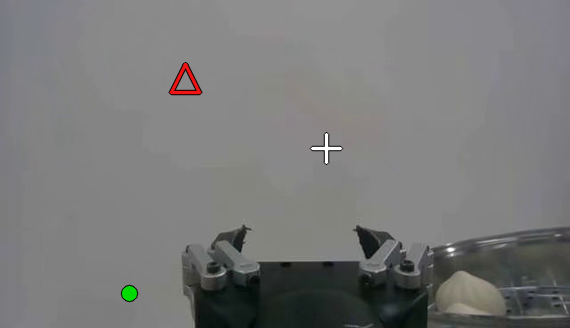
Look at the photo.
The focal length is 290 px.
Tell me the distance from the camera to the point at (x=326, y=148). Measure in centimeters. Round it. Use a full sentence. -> The camera is separated from the point at (x=326, y=148) by 56 centimeters.
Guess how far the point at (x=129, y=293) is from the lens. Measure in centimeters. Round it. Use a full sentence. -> The point at (x=129, y=293) appears at a camera distance of 51 centimeters.
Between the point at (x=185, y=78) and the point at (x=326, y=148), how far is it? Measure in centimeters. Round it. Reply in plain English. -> Straight-line distance, the point at (x=326, y=148) to the point at (x=185, y=78): 29 centimeters.
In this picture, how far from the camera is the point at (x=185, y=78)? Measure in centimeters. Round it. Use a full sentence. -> Seen from the camera, the point at (x=185, y=78) lies at a depth of 53 centimeters.
